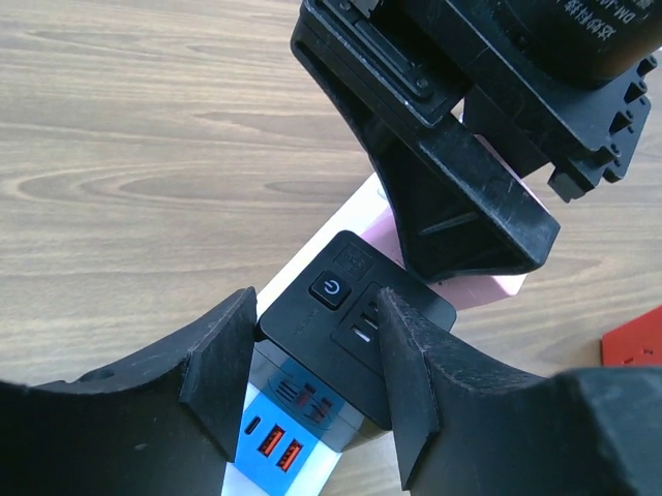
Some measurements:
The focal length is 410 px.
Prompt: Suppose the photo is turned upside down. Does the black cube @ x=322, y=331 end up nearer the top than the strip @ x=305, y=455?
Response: No.

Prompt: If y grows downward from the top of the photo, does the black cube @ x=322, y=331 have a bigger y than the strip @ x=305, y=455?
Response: No.

